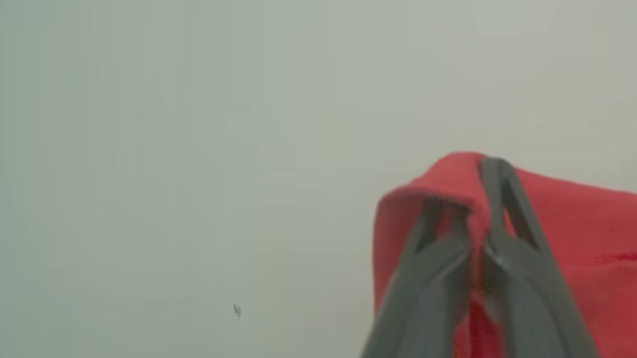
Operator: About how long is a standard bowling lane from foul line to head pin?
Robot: It is about 18.3 metres (60 feet) long.
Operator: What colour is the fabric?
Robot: The fabric is red.
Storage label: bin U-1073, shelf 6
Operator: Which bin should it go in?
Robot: U-1073
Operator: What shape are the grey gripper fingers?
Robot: Long and tapered
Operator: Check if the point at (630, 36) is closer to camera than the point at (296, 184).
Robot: no
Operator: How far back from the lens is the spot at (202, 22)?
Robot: 33.2 centimeters
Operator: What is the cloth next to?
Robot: The cloth is next to the grey gripper fingers.
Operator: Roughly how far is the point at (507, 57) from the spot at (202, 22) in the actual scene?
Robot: 24.5 centimeters
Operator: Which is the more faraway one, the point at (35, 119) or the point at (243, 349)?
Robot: the point at (243, 349)
